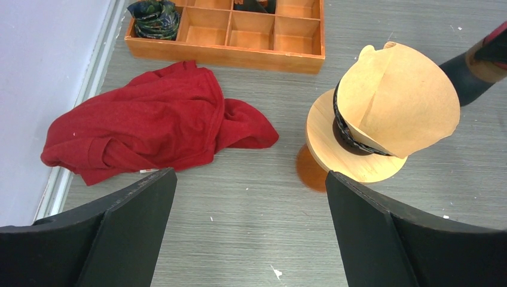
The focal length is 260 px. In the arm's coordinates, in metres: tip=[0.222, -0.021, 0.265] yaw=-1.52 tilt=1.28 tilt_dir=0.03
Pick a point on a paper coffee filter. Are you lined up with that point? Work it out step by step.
Paper coffee filter: pixel (398, 103)
Where the gripper would land if lowered vertically: (241, 225)
Gap right in the picture ≈ 0.155 m
Gap up in the picture ≈ 0.099 m
Picture right, in the arm's axes = (cos(yaw), sin(yaw)) = (cos(-1.52), sin(-1.52)) = (0.051, -0.999)
Picture up, in the arm's axes = (-sin(yaw), cos(yaw)) = (0.999, 0.051)
Move = gap right * picture right + gap up * picture up = 0.155 * (0.051, -0.999) + 0.099 * (0.999, 0.051) = (0.107, -0.150) m
New position = tip + move = (0.222, -0.021) + (0.107, -0.150) = (0.329, -0.171) m
Distance to move = sqrt(0.107^2 + (-0.150)^2) = 0.184 m
Lined up (within 0.02 m)? 0.184 >= 0.02, so no
